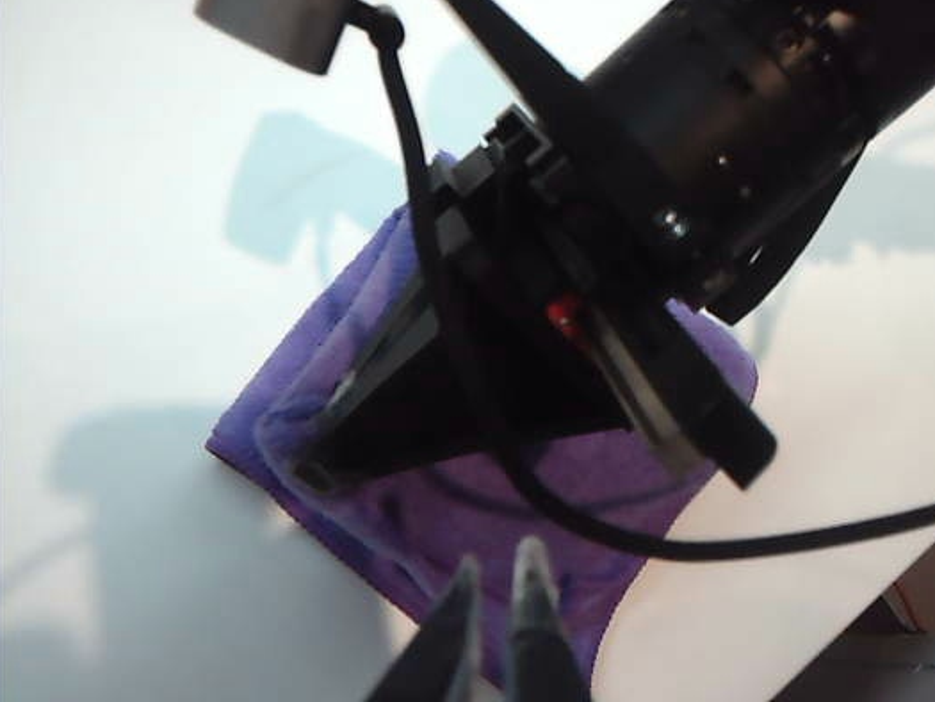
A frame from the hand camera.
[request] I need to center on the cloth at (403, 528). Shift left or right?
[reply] Left, I think.
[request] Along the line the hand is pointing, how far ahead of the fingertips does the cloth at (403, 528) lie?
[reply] 5.3 inches in the pointing direction.
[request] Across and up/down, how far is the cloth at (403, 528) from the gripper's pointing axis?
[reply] You'd move 2.0 inches left and 5.0 inches down.
